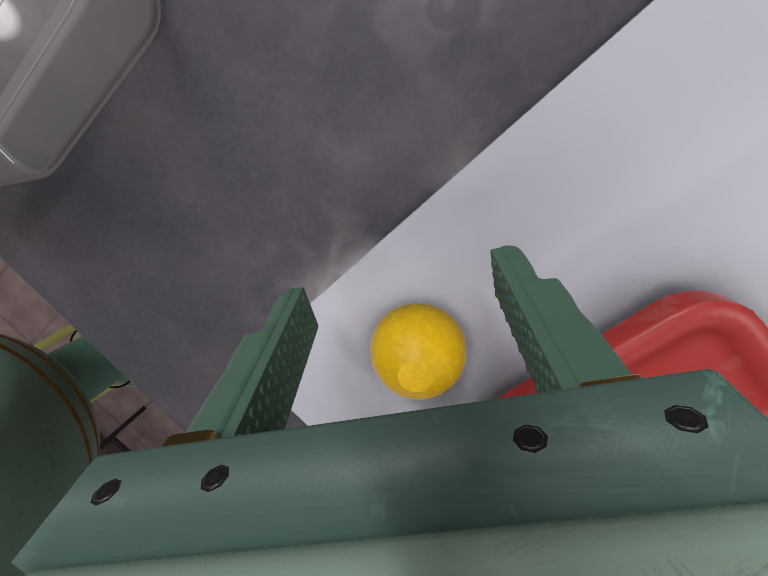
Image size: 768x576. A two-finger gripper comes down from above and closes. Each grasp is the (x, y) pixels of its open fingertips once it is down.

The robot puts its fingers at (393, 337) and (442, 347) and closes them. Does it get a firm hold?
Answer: No

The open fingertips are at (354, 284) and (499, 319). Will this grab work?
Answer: No

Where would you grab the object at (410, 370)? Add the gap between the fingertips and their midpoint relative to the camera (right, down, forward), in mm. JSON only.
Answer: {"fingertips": [[353, 334], [483, 353]], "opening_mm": 78, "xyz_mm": [20, 33, 228]}

